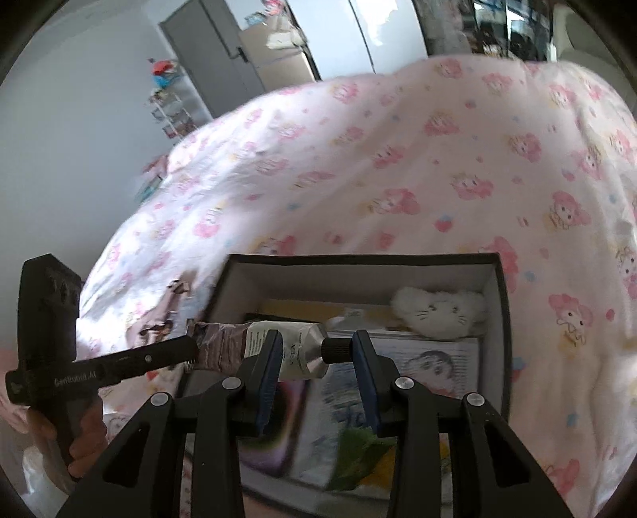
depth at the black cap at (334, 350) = 12.2 cm
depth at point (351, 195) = 41.8 cm
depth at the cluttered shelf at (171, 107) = 173.1 cm
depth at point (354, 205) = 40.2 cm
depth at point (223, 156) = 71.9 cm
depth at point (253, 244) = 42.2 cm
